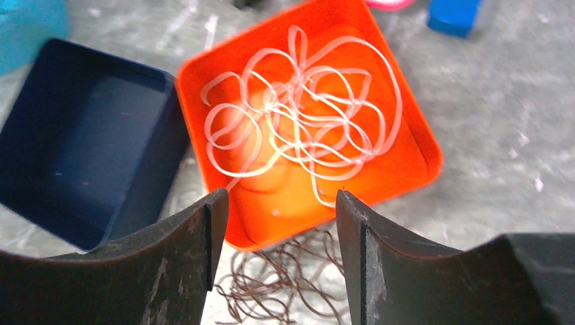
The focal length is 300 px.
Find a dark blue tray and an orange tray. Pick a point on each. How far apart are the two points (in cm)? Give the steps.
Dark blue tray: pixel (94, 140), depth ≈ 35.3 cm
Orange tray: pixel (276, 209), depth ≈ 28.9 cm
Gap across the image ≈ 23.5 cm
Depth gap = 35.3 - 28.9 = 6.4 cm
Straight-line distance = √(gap across the image² + depth gap²) = √(23.5² + 6.4²) = 24.4 cm
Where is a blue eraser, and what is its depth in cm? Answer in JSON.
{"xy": [451, 20], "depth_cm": 26.3}
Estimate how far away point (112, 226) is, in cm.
26.1
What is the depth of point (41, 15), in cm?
35.9
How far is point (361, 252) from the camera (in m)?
0.094
